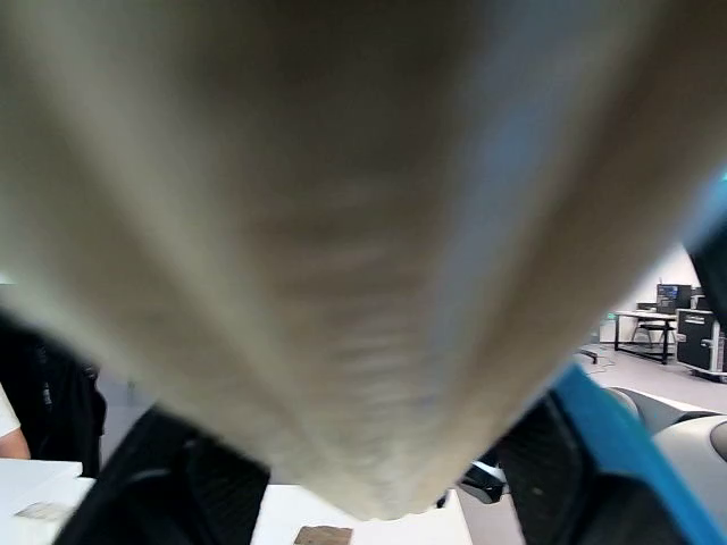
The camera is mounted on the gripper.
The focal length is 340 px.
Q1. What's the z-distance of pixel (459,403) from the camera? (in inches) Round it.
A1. Close to 2 in.

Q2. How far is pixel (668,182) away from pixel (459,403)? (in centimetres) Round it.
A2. Close to 4 cm.

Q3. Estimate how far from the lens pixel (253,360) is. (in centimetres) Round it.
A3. Maybe 5 cm.

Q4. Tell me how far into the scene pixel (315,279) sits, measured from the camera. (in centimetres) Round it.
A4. Close to 4 cm.

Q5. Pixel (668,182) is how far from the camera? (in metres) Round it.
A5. Looks like 0.04 m.

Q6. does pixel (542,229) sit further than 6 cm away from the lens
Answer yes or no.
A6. no

